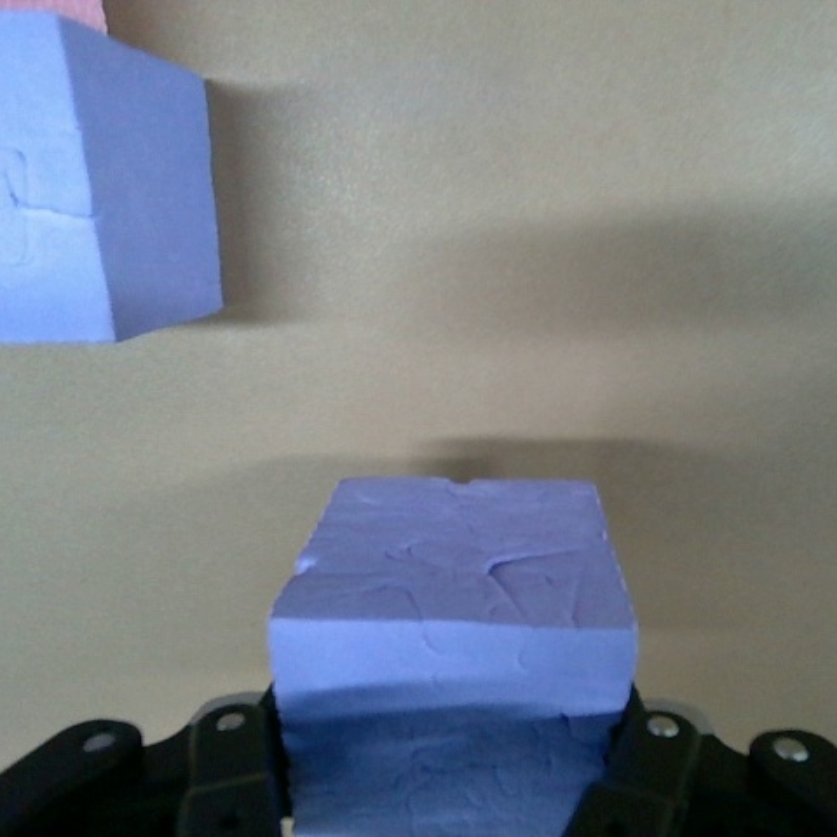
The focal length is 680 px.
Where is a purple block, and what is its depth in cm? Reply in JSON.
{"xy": [454, 637], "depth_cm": 10.9}
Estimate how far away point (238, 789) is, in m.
0.090
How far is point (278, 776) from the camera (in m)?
0.114
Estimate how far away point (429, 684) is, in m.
0.111
